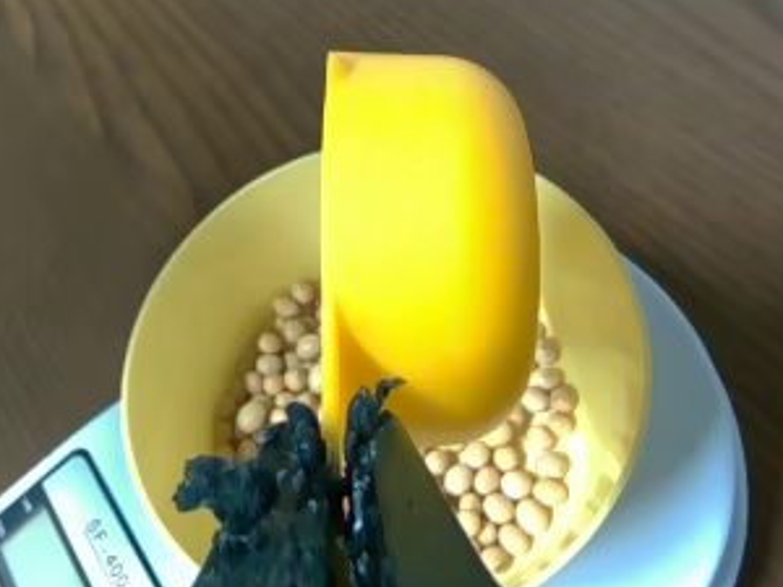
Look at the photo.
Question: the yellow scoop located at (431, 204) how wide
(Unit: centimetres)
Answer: I'd estimate 2.9 cm.

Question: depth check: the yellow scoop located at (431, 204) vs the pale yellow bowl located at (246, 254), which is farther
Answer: The pale yellow bowl.

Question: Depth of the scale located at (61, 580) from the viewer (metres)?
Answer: The camera is 0.242 m from the scale located at (61, 580).

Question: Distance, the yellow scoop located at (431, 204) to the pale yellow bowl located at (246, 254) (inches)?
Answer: Just about 5.1 in.

